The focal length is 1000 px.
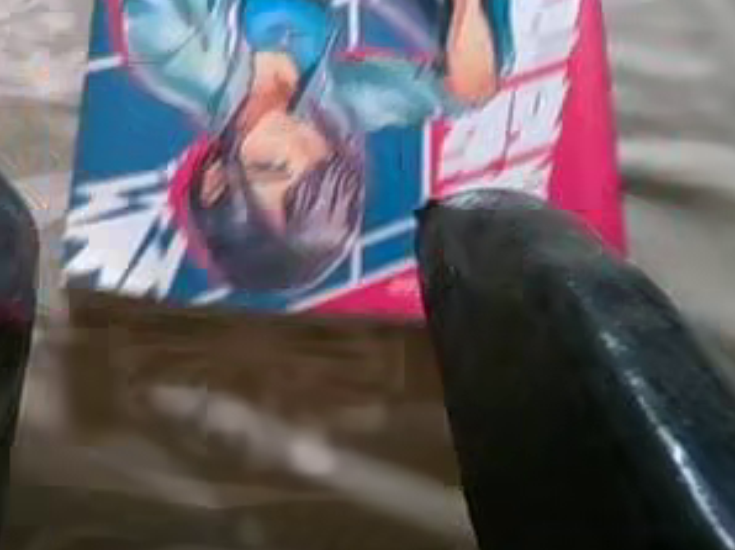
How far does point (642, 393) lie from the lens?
0.068 m

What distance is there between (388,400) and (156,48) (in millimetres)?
104

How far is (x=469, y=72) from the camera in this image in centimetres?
25.3

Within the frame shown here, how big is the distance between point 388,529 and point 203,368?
0.065 meters

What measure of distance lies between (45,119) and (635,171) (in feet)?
0.487

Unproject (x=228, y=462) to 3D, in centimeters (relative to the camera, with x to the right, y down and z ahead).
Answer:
(-3.5, 4.6, 24.7)

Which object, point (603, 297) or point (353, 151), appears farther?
point (353, 151)

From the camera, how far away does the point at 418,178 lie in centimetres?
24.4

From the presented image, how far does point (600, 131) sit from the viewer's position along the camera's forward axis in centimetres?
25.4

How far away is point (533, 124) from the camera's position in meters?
0.253

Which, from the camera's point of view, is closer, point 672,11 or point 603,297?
point 603,297

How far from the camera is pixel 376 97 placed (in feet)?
0.809

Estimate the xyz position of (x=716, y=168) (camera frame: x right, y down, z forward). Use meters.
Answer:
(0.087, -0.028, 0.265)

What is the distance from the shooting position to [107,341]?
0.233 meters

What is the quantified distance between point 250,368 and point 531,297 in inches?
6.53

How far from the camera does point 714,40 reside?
0.898 ft

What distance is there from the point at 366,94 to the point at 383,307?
53mm

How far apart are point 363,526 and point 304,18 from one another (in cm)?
13.0

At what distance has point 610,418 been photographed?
0.067 m

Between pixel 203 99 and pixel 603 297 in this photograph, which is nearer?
pixel 603 297

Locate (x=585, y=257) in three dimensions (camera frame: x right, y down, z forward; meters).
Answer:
(0.017, -0.002, 0.082)
